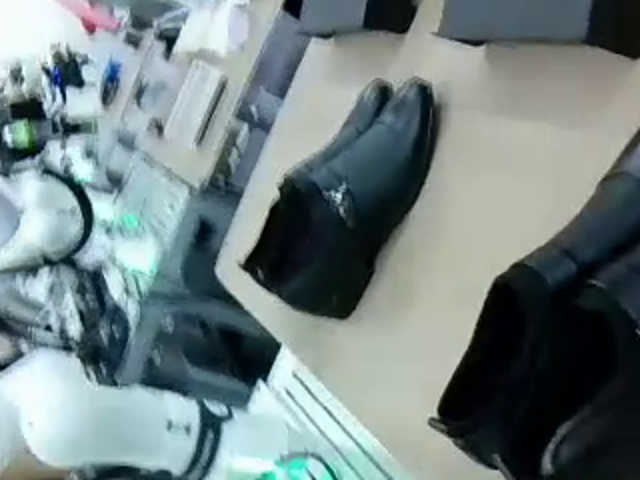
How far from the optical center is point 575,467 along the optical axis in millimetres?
369

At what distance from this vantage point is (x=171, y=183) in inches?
89.72

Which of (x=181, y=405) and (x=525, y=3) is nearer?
(x=525, y=3)

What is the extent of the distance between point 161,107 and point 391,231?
209.1cm

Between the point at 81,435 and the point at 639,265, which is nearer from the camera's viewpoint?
the point at 639,265

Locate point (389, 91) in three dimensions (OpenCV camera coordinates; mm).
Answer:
(78, -171, 815)

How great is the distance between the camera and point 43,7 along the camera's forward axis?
14.132 feet

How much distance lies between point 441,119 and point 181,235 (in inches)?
54.11

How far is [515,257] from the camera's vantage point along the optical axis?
584mm

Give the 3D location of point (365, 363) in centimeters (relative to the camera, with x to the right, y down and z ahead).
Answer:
(4.5, 12.2, 71.5)

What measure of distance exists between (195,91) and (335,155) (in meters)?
1.492

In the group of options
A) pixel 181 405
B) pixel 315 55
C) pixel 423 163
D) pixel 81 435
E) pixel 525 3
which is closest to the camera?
pixel 525 3

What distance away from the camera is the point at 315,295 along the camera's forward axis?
739 mm

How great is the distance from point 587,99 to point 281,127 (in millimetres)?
640

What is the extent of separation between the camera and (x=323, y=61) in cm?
109.1

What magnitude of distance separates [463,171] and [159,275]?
1.435 m

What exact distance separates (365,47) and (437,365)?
523 mm

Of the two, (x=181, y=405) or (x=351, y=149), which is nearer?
(x=351, y=149)

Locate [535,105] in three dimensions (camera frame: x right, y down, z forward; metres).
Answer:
(0.191, -0.124, 0.625)

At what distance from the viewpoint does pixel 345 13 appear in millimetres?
900

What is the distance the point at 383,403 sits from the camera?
665mm

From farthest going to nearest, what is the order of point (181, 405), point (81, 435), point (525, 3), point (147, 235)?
1. point (147, 235)
2. point (181, 405)
3. point (81, 435)
4. point (525, 3)

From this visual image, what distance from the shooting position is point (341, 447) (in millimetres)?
935
